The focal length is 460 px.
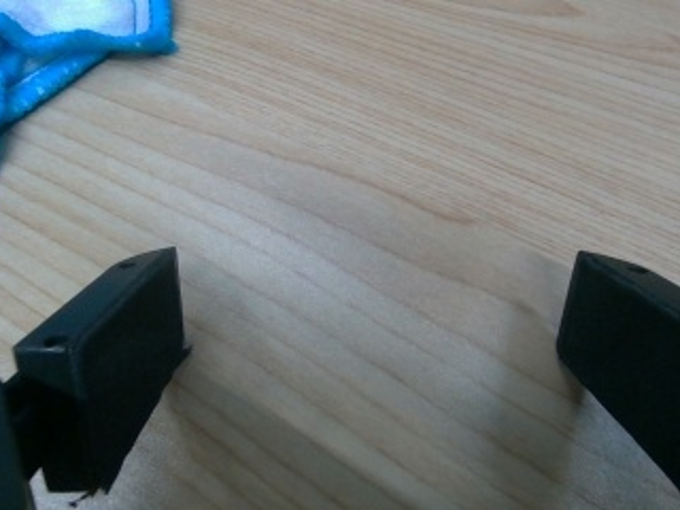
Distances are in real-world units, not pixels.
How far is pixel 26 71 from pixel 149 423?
11.0 centimetres

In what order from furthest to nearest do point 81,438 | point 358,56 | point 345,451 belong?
1. point 358,56
2. point 345,451
3. point 81,438

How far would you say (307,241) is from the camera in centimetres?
11.3

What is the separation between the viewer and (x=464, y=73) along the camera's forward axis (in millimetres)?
140

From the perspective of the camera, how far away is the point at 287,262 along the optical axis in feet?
0.36

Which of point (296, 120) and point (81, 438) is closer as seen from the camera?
point (81, 438)

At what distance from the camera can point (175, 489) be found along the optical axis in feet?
0.29

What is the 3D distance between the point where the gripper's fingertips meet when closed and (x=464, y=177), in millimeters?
41

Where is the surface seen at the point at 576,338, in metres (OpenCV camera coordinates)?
(0.043, 0.015, 0.084)

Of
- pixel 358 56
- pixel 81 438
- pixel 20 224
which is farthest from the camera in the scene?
pixel 358 56

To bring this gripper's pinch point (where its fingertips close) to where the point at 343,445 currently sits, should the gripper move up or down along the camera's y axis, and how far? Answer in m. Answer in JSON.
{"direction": "down", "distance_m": 0.029}

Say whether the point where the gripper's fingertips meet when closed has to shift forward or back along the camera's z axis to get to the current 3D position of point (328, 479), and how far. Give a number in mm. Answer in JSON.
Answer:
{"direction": "back", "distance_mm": 24}

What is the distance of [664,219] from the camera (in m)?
0.12

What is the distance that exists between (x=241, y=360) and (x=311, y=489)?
1.16 inches

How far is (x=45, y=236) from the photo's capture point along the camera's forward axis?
0.363ft

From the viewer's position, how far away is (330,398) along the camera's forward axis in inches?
3.78

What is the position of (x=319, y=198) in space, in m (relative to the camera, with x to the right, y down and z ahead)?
(-0.005, -0.014, 0.118)

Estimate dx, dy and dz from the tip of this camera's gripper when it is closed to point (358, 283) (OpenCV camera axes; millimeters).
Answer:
(-1, -2, -5)

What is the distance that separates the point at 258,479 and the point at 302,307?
0.119ft

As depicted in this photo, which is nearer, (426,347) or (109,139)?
(426,347)

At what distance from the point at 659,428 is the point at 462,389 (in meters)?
0.04

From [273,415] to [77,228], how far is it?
0.222 ft

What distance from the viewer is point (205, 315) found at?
0.339 ft

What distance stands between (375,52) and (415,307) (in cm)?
8.4

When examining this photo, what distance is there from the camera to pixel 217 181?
4.71 inches

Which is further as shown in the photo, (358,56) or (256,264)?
(358,56)

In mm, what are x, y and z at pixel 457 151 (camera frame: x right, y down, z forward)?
(32, -28, 126)
